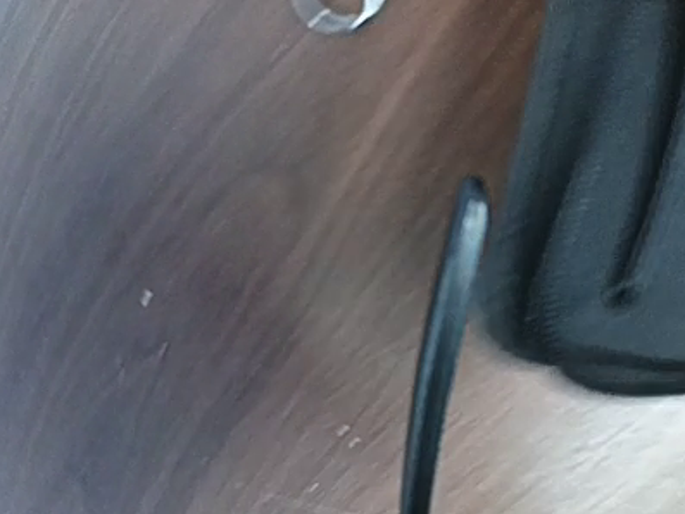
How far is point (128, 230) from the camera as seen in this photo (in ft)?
0.74

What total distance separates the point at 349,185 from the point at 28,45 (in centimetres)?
17.6

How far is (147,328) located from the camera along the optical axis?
0.744ft

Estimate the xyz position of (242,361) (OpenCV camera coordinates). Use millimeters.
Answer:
(-38, 39, 213)

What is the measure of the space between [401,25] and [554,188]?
0.08 metres

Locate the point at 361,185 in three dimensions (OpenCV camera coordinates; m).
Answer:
(0.006, -0.023, 0.189)

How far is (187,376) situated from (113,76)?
0.411ft

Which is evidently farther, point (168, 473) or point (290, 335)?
point (168, 473)

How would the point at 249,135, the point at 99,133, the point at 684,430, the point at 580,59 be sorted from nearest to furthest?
the point at 580,59
the point at 684,430
the point at 249,135
the point at 99,133

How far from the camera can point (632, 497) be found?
0.17 meters

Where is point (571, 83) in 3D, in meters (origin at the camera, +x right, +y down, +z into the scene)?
(0.055, -0.043, 0.131)

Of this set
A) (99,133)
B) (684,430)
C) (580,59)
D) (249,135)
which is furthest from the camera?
(99,133)

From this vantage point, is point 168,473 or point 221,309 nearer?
point 221,309

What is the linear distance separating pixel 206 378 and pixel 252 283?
1.76 inches

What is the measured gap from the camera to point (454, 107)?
176mm

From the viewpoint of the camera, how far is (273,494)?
21.6 cm

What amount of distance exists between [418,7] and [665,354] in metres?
0.13

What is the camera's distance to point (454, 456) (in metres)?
0.19

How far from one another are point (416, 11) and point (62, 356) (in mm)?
210

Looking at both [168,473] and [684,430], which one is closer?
[684,430]

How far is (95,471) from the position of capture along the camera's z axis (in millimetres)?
250

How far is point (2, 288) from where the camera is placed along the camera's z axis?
10.17 inches

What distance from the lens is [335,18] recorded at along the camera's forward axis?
0.19 meters
